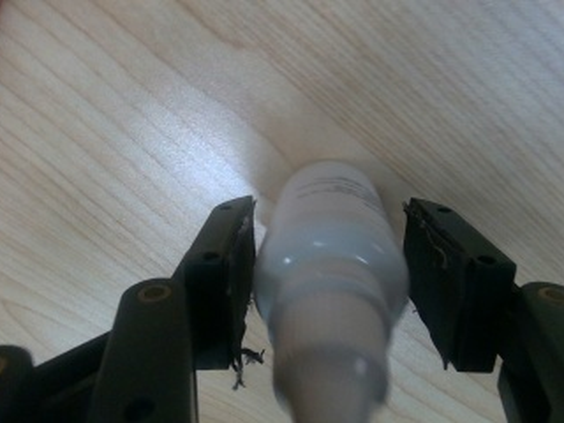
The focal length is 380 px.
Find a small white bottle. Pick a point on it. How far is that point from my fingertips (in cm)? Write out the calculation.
Where the fingertips would meet: pixel (322, 233), depth ≈ 11.2 cm
Small white bottle: pixel (330, 274), depth ≈ 6.6 cm
Ahead = object depth − fingertip depth = 6.6 − 11.2 = -4.6 cm
Right of the fingertips ≈ -0.2 cm
Down from the fingertips ≈ 0.4 cm
Total distance = √(ahead² + right² + down²) = √((-4.6)² + (-0.2)² + 0.4²) = 4.6 cm
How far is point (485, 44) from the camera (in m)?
0.10
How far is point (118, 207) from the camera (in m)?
0.13
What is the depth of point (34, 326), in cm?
14.8
